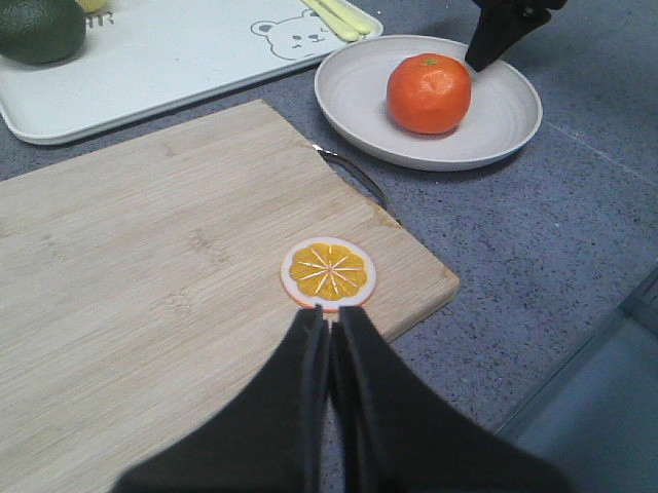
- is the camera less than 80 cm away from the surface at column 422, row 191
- yes
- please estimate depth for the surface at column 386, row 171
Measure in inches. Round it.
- roughly 16 in
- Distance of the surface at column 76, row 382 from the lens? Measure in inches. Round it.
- roughly 10 in
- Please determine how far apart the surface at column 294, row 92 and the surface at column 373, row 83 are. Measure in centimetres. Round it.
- roughly 8 cm
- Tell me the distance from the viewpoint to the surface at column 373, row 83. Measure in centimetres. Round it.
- roughly 49 cm
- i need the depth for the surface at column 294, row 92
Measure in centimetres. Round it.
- roughly 48 cm
